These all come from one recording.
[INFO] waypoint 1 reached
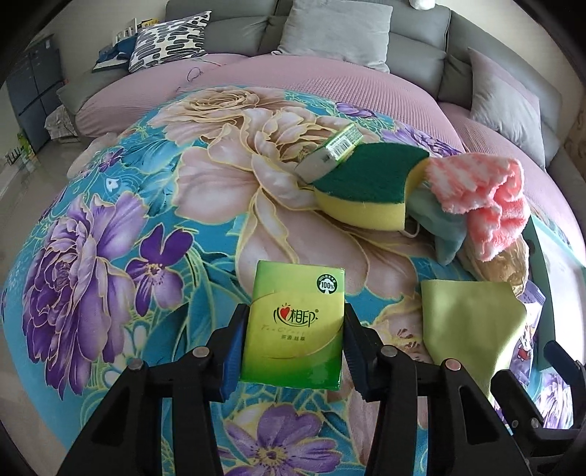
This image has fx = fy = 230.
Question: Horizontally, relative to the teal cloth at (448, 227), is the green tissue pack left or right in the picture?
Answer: Left

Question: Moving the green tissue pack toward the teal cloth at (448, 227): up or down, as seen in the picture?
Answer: Up

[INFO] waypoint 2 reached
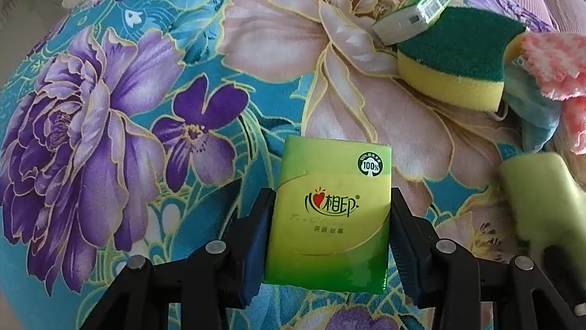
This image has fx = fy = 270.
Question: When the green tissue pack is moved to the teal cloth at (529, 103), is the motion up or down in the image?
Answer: Up

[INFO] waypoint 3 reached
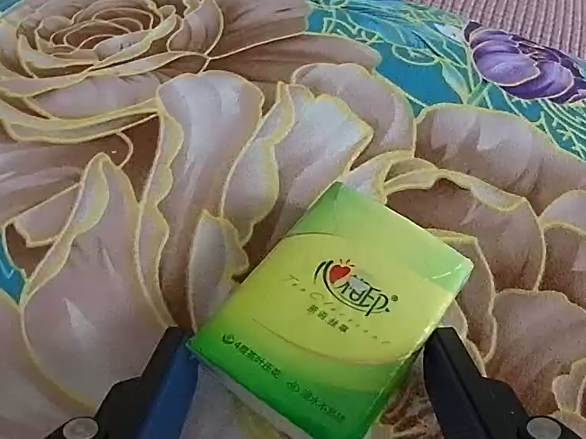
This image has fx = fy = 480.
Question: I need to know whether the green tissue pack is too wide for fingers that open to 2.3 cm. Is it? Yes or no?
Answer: Yes

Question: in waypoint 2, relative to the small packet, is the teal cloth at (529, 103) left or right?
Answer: Right

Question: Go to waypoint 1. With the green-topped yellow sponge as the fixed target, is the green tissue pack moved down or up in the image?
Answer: Up

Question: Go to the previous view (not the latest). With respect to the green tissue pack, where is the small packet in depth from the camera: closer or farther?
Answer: Farther

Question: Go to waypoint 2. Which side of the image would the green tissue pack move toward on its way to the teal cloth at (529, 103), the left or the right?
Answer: Right

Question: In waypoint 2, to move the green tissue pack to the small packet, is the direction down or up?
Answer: Up

